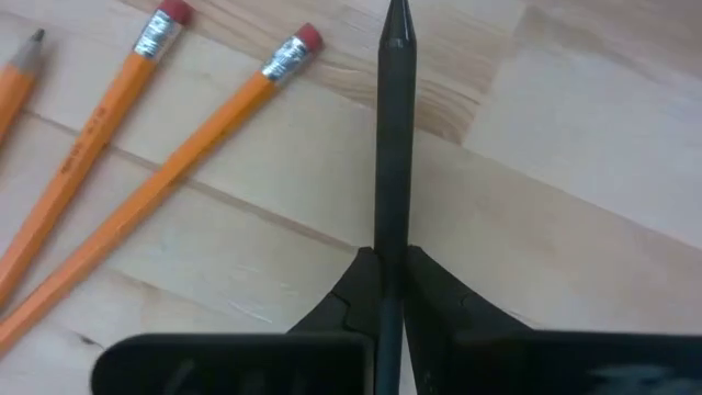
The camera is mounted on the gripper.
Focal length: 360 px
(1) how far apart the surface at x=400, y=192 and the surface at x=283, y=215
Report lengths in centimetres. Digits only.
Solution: 4.3
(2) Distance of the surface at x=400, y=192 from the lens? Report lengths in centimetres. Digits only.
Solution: 10.1
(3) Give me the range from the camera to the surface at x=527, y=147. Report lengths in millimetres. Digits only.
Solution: 111
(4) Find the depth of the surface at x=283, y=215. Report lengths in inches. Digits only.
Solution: 4.8
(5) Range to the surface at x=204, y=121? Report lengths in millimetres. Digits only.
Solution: 116
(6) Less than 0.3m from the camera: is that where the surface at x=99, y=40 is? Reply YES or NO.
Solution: YES
